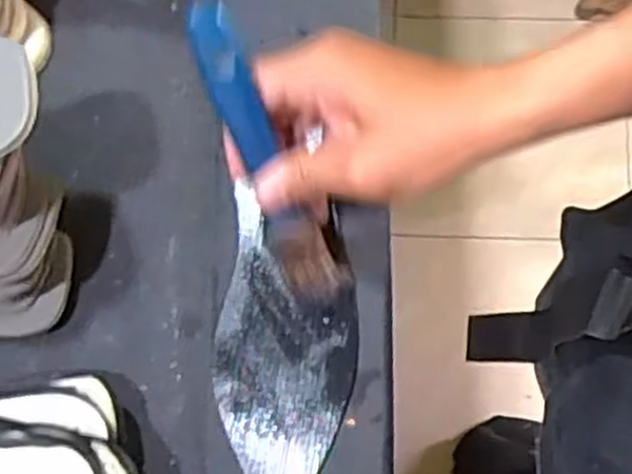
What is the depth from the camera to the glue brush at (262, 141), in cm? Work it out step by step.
Opposite edges: (189, 6), (330, 300)
Real size across the view ~ 15.6 cm
Size in pixels = sqrt((330 - 189)**2 + (300 - 6)**2) = 326 px
Focal length ~ 820 px
Distance from the camera = focal length * real size / size in pixels = 820 * 15.6 / 326 = 39.2 cm
